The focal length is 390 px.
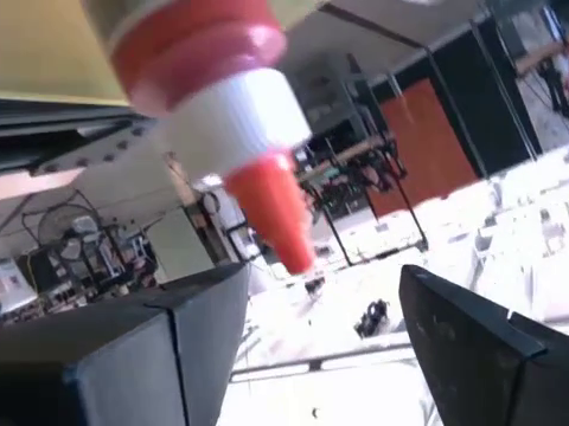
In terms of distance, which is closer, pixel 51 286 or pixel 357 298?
pixel 357 298

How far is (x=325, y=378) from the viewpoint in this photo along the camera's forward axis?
321.3cm

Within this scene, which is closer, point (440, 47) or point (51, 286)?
point (440, 47)

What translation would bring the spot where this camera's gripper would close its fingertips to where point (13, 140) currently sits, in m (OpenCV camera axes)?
(-0.158, -0.058, 0.099)

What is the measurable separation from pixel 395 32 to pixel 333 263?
2429 mm

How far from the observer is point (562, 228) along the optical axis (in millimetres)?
3661

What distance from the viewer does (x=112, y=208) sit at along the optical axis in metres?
4.56

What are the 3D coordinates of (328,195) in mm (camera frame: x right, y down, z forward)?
(412, -158, 3543)

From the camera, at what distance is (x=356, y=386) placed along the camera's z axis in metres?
2.94

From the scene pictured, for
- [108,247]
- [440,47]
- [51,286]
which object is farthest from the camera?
[108,247]

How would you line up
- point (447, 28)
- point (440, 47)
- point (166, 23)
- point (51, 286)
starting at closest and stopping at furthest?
point (166, 23), point (447, 28), point (440, 47), point (51, 286)

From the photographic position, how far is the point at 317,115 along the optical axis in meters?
3.47

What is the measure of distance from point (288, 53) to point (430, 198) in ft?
7.56

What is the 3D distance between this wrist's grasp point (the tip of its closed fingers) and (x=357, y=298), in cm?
440.1

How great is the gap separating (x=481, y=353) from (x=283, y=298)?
16.067 ft

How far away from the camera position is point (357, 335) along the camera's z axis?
3.73 metres

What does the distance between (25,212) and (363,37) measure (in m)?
3.24

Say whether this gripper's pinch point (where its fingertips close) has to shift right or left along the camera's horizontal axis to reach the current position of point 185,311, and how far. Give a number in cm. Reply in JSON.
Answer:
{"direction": "left", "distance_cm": 3.0}

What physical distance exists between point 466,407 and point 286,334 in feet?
14.96

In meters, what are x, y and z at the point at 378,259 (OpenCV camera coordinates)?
(1.038, 0.515, 4.206)

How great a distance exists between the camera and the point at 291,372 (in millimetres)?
3555

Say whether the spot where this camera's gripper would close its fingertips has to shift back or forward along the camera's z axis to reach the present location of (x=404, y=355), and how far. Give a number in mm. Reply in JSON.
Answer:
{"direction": "forward", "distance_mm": 2843}

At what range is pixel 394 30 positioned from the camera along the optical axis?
3.05m

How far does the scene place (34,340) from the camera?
51 millimetres

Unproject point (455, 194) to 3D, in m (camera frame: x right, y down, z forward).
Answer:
(1.816, -0.194, 4.020)

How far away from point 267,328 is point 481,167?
305.8 centimetres

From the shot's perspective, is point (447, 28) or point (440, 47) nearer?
point (447, 28)
